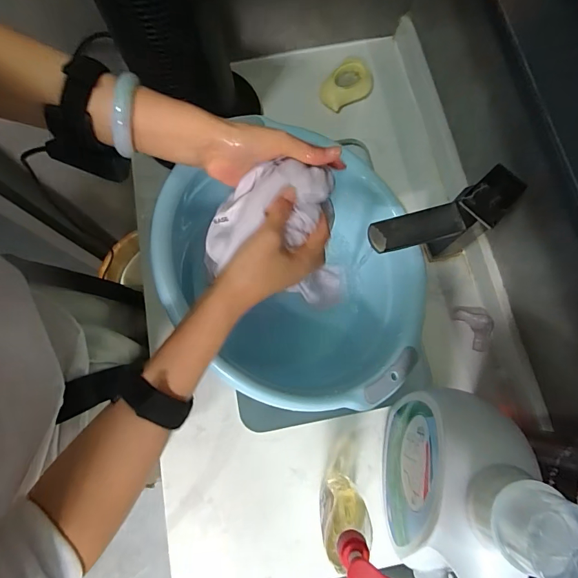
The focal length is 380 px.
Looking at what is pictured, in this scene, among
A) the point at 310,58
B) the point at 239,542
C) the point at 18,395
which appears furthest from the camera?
the point at 310,58

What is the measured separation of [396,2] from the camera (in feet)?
2.030

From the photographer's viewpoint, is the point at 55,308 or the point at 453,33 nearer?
the point at 55,308

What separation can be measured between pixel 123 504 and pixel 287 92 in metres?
0.659

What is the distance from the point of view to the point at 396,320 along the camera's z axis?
21.71 inches

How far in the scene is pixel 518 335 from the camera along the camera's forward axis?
1.727ft

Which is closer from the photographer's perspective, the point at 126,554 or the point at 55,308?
the point at 55,308

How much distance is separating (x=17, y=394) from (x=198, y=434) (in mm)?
288

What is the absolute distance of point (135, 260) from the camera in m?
1.232

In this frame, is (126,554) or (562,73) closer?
(562,73)

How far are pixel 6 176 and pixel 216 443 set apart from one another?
0.762m

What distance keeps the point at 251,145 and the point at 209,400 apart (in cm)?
35.0

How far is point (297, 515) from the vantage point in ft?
1.672

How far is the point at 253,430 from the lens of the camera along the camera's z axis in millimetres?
532

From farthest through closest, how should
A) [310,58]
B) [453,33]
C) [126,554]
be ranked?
[126,554], [310,58], [453,33]

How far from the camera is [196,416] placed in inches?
20.89

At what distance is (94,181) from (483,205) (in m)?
0.923

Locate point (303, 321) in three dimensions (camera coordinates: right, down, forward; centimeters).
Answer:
(2.3, 5.0, 60.7)

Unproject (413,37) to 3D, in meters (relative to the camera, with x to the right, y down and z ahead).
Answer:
(0.215, -0.436, 0.648)

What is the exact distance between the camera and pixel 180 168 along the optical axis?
17.44 inches

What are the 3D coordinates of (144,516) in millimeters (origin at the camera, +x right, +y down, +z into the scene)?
(-463, 728, 1249)

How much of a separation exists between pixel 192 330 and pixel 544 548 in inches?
10.50

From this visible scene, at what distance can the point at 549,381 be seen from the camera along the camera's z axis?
0.489 metres
